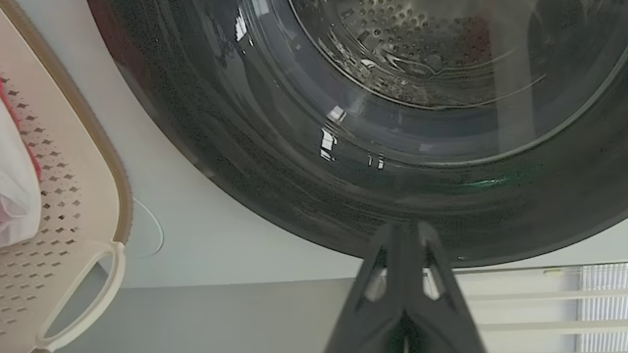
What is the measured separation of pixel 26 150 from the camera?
460 millimetres

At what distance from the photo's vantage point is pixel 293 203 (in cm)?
44.7

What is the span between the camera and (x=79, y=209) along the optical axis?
0.526 meters

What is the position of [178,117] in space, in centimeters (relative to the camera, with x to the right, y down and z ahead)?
(-11.1, -5.0, 43.5)

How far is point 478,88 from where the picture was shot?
1.346 feet

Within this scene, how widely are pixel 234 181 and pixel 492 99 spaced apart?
0.797ft

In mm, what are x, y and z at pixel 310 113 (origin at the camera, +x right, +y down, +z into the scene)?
(-1, -58, 452)

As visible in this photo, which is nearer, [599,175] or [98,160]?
[599,175]

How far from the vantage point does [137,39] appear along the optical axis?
1.329ft

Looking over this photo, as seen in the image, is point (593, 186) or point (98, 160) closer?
point (593, 186)

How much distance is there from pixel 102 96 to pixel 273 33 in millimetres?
179

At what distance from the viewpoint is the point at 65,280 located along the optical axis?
1.624 feet

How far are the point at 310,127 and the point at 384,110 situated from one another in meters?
0.070

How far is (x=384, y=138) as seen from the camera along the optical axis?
1.485 ft

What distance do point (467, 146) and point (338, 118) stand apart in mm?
124

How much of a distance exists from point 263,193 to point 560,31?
0.956 feet

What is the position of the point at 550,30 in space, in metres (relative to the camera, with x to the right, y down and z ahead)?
(0.192, -0.120, 0.360)

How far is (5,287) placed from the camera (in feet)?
1.611

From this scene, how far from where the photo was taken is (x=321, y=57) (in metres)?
0.433

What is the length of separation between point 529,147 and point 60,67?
1.379 feet
